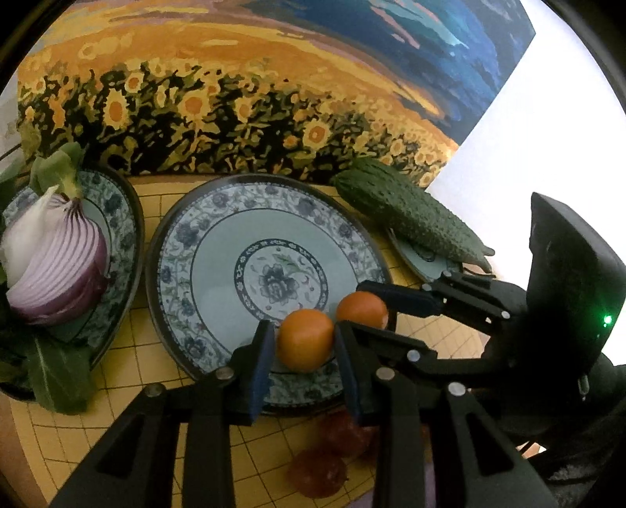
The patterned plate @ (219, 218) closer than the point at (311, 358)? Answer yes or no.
no

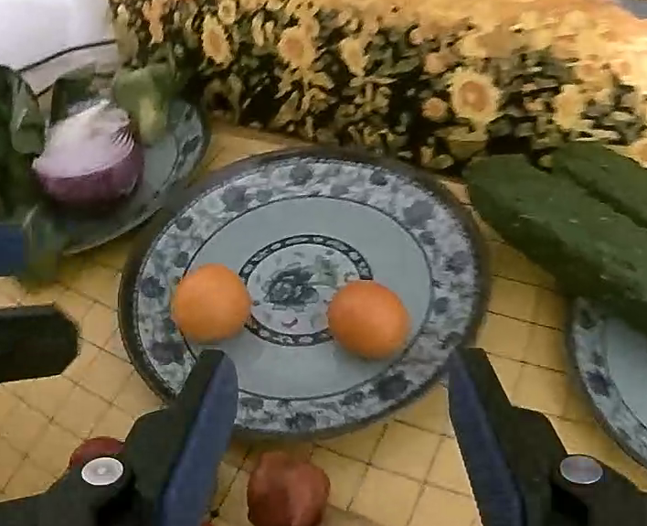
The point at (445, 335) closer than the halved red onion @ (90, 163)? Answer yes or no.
yes

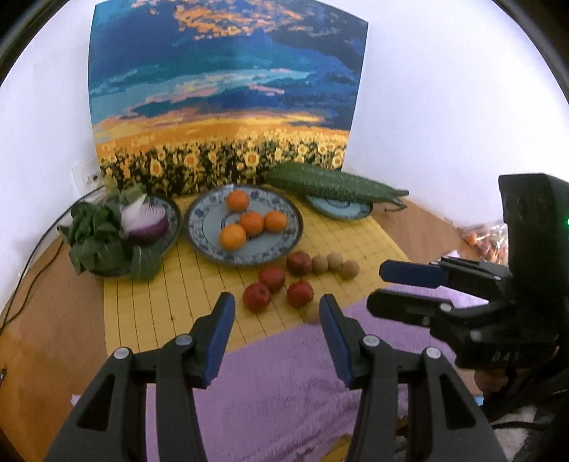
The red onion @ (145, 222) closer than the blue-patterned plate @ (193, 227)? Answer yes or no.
yes

